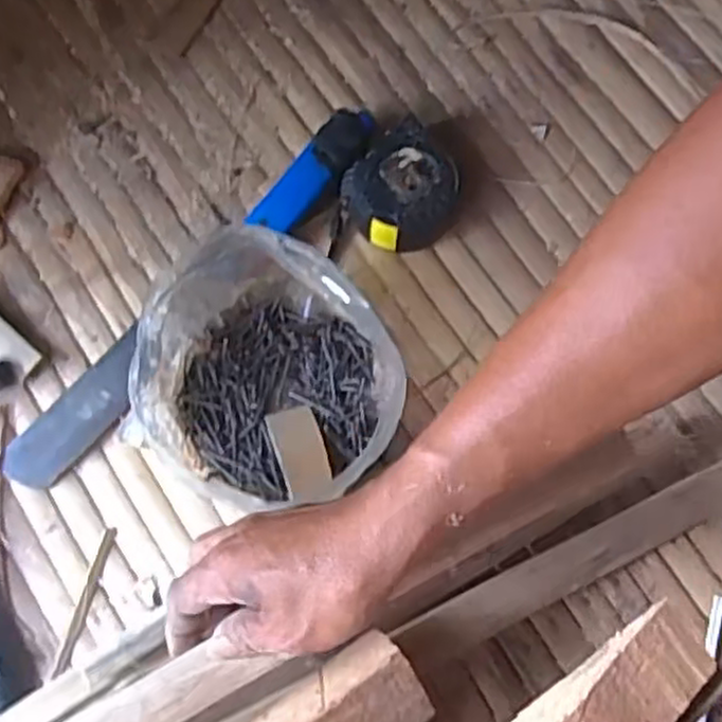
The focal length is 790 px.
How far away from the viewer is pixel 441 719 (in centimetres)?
50.1

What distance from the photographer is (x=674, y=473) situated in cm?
55.9

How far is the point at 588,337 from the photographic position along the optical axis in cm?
30.7

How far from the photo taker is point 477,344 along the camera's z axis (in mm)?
586

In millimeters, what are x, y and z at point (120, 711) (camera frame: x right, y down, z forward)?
(-126, 183, 396)

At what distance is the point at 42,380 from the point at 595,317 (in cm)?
42.3

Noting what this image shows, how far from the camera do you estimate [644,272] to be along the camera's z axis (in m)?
0.295

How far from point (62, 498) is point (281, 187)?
275 millimetres

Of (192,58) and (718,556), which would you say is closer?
(718,556)

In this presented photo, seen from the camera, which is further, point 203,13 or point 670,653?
point 203,13

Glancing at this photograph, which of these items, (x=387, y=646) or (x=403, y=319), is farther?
(x=403, y=319)

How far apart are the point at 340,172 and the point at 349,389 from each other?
0.544ft

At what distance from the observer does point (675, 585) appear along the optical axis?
0.531 m

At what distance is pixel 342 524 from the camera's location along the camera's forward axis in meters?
0.342

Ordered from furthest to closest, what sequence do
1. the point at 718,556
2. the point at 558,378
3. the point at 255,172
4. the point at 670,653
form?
the point at 255,172
the point at 718,556
the point at 670,653
the point at 558,378

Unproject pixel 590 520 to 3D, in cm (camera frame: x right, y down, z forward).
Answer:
(15.3, 10.7, 52.9)

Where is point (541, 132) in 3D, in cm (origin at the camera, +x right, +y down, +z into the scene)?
(13.9, -17.5, 64.0)

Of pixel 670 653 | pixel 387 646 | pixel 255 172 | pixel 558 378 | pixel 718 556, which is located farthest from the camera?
pixel 255 172

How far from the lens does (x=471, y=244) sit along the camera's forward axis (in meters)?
0.609

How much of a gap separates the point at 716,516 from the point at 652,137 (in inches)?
11.62

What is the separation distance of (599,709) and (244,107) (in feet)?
1.672

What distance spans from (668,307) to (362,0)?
491 mm

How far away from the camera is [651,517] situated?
1.680 feet
